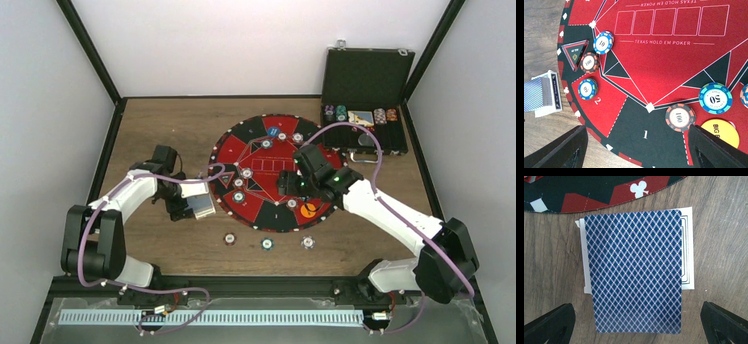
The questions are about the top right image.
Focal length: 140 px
1. What is the fingertip distance to the black triangular marker seen at (575, 52), in millimetres? Digits only.
251
2. If I want the fingers aimed exactly at the orange button seen at (720, 133), how do I shift them without going forward, in millimetres? Digits only. Count right and down as positive.
[+114, +68]
3. Compute the distance along the gripper's forward axis from the finger tips to the orange button seen at (720, 133). (in millimetres) Digits only.
69
